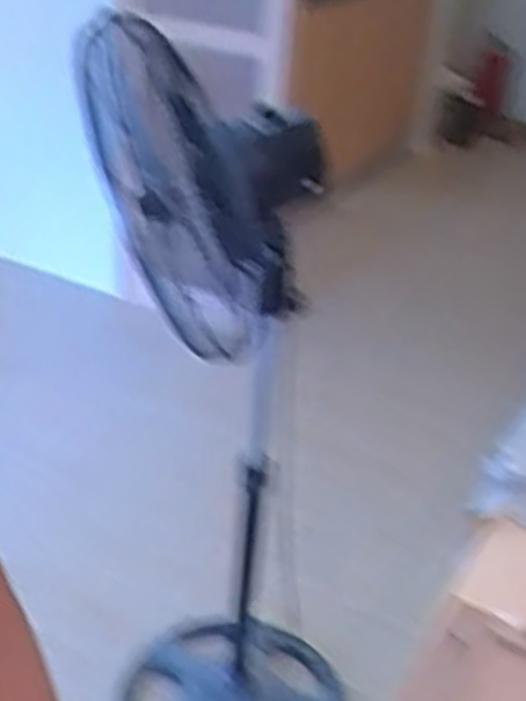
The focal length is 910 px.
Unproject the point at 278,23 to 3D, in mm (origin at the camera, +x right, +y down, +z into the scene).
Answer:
(38, -834, 2398)

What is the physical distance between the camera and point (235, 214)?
110.4 centimetres

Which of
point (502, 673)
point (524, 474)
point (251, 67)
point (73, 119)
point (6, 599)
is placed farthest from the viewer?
point (73, 119)

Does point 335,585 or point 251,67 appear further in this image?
point 251,67

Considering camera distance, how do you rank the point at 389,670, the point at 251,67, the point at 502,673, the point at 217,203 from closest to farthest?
the point at 502,673 < the point at 217,203 < the point at 389,670 < the point at 251,67

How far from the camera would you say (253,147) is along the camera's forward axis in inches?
44.82

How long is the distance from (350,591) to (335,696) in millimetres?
447

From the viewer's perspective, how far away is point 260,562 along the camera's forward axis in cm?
180.7

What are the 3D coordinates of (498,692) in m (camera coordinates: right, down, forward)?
(0.173, 0.251, 0.663)

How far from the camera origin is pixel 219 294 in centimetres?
117.3

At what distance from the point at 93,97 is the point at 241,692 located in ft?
3.39

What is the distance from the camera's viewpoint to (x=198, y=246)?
1.15 meters

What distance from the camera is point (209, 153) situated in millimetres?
1093

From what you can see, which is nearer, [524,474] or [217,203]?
[524,474]

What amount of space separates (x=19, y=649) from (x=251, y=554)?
4.860ft

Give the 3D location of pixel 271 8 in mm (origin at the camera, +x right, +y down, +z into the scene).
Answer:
(20, -853, 2346)

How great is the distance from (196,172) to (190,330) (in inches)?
8.56

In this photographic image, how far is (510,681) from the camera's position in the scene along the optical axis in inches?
26.44

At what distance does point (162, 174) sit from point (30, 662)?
836 millimetres

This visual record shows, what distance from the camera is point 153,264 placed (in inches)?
47.37

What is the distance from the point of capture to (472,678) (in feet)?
2.23

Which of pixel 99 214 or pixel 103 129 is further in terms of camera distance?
pixel 99 214

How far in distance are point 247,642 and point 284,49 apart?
1.54 metres
